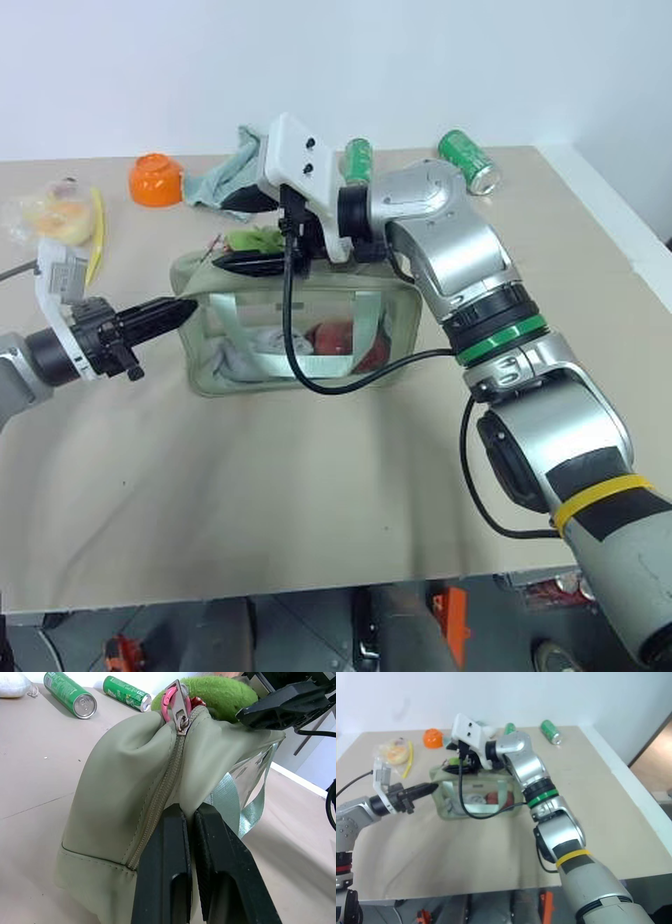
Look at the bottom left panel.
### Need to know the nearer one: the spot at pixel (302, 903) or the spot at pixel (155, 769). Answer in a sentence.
The spot at pixel (155, 769) is nearer.

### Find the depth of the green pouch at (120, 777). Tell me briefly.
Estimated at 10.1 centimeters.

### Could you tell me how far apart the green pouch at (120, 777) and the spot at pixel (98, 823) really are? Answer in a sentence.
I get 2.7 centimeters.

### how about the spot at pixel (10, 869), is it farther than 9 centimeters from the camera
Yes.

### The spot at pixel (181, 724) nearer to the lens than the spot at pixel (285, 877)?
Yes.

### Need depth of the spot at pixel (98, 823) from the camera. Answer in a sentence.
I'd say 10.6 centimeters.

